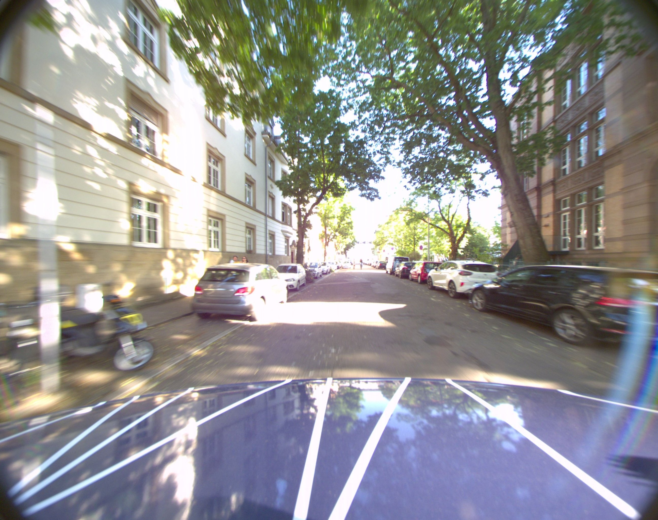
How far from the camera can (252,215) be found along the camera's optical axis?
1555 cm

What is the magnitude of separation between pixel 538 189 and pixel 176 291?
23580 mm

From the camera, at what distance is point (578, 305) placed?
4.08m

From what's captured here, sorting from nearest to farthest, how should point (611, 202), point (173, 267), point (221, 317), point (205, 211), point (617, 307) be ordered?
point (617, 307)
point (221, 317)
point (173, 267)
point (205, 211)
point (611, 202)

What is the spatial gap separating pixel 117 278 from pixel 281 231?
15.3 metres

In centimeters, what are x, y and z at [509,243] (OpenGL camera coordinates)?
(1720, 183, -2217)

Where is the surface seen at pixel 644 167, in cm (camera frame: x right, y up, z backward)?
(1331, 404, -979)

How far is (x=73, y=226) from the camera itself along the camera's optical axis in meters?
5.75

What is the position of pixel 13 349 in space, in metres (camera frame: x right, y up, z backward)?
(-3.36, -0.92, -2.45)

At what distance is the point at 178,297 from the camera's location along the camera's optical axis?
29.6 ft

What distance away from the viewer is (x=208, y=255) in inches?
427

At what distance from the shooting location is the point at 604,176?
12.0 meters

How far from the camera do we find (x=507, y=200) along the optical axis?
11.7 meters

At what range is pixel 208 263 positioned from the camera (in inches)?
426

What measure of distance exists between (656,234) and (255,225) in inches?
778

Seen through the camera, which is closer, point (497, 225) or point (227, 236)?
point (227, 236)

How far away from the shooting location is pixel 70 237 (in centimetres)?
568

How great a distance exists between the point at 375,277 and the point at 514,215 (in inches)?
416

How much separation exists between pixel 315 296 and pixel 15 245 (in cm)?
870

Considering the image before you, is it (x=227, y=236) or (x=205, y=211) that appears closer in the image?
(x=205, y=211)

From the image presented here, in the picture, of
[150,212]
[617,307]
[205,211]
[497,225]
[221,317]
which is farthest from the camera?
[497,225]

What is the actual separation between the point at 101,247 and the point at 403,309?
8.99 meters

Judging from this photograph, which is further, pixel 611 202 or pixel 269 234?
pixel 269 234
